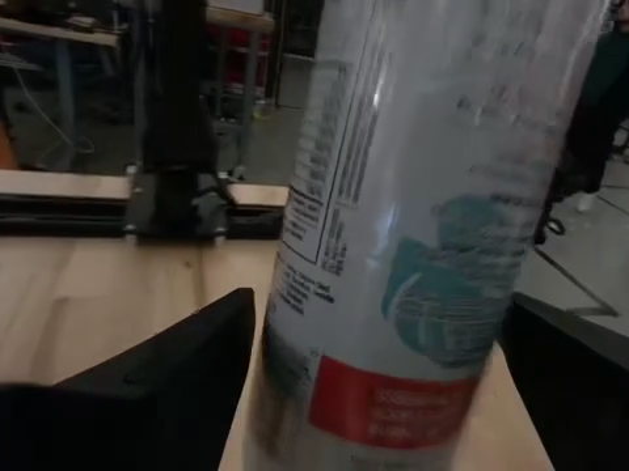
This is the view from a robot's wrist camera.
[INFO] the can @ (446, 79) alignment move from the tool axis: 0.7 cm right, then 5.6 cm up
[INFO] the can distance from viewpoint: 7.4 cm
